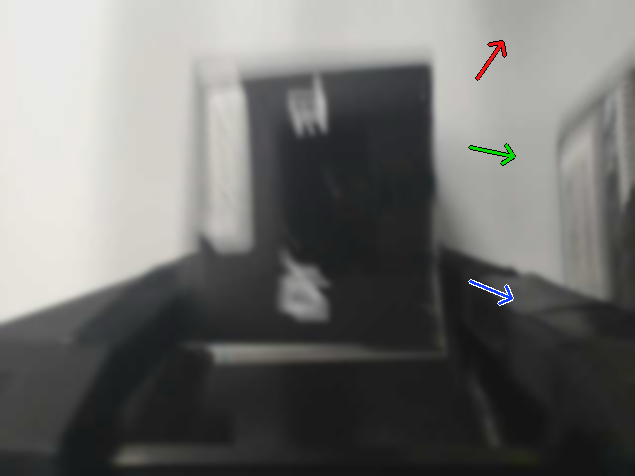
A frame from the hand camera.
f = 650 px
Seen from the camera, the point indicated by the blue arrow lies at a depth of 4.5 in.
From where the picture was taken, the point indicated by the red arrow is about 6.8 in away.
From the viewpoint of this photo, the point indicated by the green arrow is 6.8 in away.
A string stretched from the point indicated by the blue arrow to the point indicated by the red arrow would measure 3.5 in.
